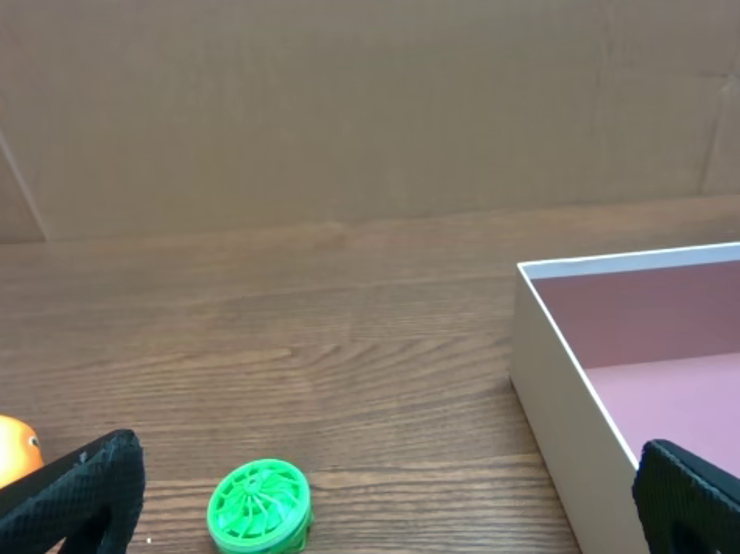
What is the remaining forward travel for the fingers to reach the green disc?
A) 0.105 m
B) 0.206 m
C) 0.290 m
D) 0.147 m
A)
I need to point straight at the green disc. How much left/right, how much up/down?
A) 0.065 m to the right, 0.137 m down
B) 0.065 m to the left, 0.137 m down
C) 0.065 m to the right, 0.137 m up
D) 0.065 m to the left, 0.137 m up
B)
